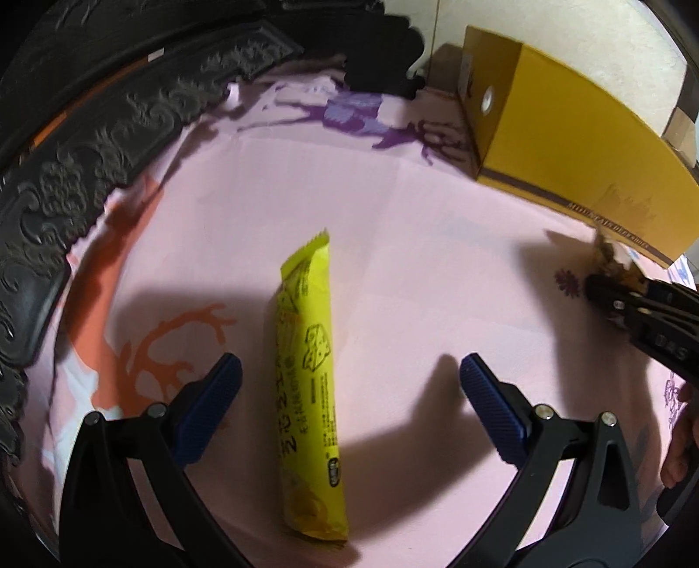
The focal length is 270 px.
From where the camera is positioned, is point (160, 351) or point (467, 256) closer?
point (160, 351)

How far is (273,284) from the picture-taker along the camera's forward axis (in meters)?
0.138

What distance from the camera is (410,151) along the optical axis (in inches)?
7.93

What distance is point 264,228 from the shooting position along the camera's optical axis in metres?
0.157

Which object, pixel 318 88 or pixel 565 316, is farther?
pixel 318 88

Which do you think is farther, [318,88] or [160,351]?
[318,88]

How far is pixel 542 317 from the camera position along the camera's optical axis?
0.128 metres

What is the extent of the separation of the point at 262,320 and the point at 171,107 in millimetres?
157

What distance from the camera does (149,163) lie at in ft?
0.381

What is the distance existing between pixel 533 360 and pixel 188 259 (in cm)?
20.8

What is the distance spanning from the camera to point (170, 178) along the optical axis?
0.170 m

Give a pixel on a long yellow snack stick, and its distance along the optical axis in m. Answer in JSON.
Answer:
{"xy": [310, 376], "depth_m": 0.091}

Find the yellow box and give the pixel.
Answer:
(568,131)

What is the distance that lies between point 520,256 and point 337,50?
0.306m

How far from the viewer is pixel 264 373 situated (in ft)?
0.372

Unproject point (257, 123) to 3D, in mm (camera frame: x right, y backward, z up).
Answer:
(-96, -236, 162)

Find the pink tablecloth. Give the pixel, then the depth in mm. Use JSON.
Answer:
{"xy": [415, 227], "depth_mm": 159}

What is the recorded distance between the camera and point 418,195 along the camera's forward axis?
17.4cm

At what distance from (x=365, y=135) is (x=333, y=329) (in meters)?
0.177

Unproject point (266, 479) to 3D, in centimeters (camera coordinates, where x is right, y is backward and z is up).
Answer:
(-3.5, -8.7, -8.6)
